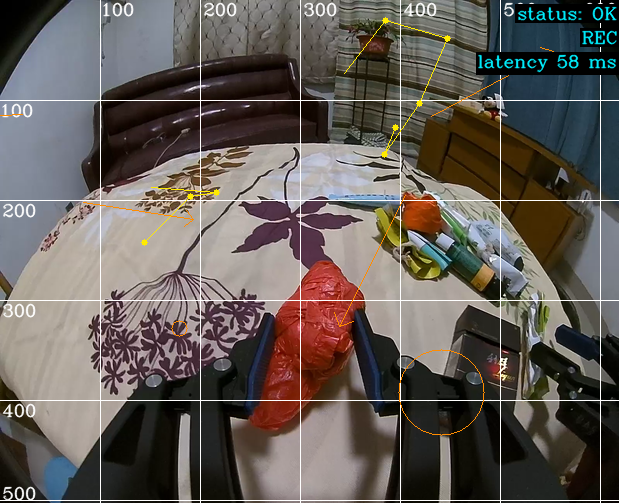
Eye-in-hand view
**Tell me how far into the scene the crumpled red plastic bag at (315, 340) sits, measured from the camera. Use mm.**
100

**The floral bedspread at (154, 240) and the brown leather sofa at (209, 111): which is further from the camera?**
brown leather sofa

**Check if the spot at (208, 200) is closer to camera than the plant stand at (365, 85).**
Yes

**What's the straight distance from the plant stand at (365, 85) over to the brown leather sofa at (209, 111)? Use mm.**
1357

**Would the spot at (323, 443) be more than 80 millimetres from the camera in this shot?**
Yes

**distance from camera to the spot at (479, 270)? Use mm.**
176

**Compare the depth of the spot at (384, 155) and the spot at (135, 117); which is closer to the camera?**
spot at (384, 155)

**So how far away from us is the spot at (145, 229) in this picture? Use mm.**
230

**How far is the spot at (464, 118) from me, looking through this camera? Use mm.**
1104

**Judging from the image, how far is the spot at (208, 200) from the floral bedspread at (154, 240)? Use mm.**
89

